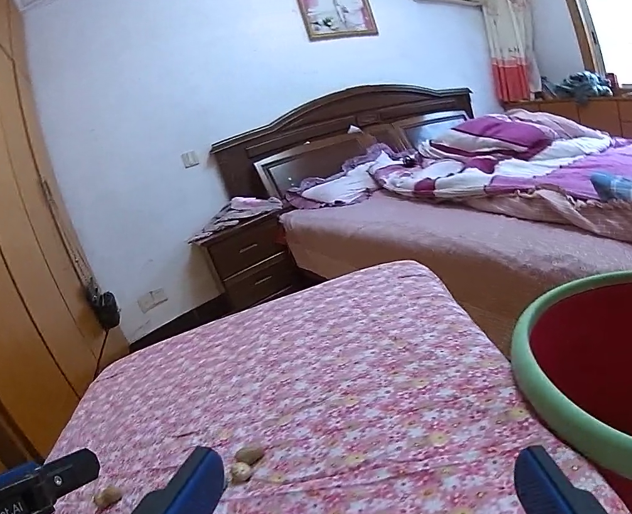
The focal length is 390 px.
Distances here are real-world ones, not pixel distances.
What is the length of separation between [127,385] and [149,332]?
1829 mm

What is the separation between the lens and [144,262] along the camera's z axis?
211.7 centimetres

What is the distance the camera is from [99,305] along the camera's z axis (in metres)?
1.632

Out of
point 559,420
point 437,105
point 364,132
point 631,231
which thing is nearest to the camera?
point 559,420

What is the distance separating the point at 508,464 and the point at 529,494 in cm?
14.0

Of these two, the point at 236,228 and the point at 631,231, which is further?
the point at 236,228

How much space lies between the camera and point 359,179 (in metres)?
2.155

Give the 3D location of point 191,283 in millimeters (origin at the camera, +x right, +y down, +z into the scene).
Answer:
(-749, 133, 2244)

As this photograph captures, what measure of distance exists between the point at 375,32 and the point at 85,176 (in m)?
2.173

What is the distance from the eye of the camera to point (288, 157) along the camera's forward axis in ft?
7.577

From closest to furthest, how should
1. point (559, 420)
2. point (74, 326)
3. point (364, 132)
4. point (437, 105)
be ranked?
point (559, 420)
point (74, 326)
point (364, 132)
point (437, 105)

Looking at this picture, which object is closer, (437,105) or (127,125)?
(127,125)

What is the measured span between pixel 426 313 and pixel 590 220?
22.79 inches

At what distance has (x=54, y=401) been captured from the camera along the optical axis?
0.778 m

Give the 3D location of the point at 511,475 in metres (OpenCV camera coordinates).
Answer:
(0.116, 0.127, 0.181)

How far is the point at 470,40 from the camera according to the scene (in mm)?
2917

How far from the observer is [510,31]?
2.813 metres

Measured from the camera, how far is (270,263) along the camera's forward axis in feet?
6.777

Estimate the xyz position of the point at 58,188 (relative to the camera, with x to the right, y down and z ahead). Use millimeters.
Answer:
(-1461, -474, 1827)

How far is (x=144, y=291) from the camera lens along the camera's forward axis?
2.134 meters

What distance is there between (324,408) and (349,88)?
253.9 cm

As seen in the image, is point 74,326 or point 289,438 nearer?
point 289,438

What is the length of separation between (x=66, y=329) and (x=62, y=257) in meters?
0.482
